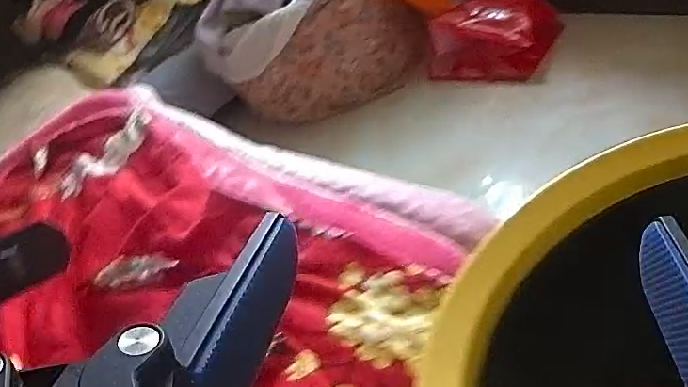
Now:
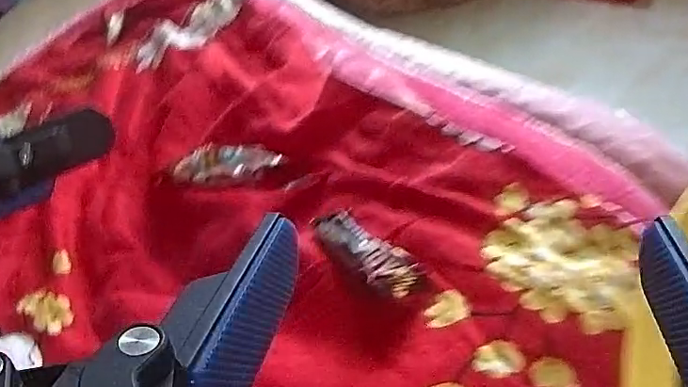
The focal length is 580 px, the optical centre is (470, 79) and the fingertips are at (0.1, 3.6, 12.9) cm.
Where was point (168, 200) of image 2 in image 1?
[93, 304]
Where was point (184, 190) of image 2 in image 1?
[104, 295]
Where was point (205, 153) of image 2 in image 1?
[118, 263]
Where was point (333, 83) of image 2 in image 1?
[215, 196]
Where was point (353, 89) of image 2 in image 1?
[231, 200]
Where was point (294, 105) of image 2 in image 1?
[185, 218]
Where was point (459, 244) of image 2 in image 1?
[309, 315]
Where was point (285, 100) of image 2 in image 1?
[179, 214]
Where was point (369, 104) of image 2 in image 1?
[244, 210]
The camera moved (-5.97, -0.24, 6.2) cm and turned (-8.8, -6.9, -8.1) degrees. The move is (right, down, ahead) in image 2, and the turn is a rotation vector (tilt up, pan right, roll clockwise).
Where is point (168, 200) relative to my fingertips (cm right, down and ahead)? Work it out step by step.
Same point in image 1: (93, 304)
Lens distortion: too large to triangulate
Depth by eye ≈ 30.9 cm
Right of the camera ≈ -18.1 cm
Down from the camera ≈ 7.3 cm
Offset = (right, down, depth) - fingertips = (-18.1, 7.3, 30.9) - (0.1, 3.6, 12.9) = (-18.2, 3.7, 18.0) cm
Between the fingers? no
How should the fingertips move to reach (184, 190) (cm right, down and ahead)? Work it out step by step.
Same point in image 1: (104, 295)
Lens distortion: too large to triangulate
Depth by eye ≈ 30.5 cm
Right of the camera ≈ -16.7 cm
Down from the camera ≈ 6.5 cm
Offset = (right, down, depth) - fingertips = (-16.7, 6.5, 30.5) - (0.1, 3.6, 12.9) = (-16.8, 2.9, 17.6) cm
Between the fingers? no
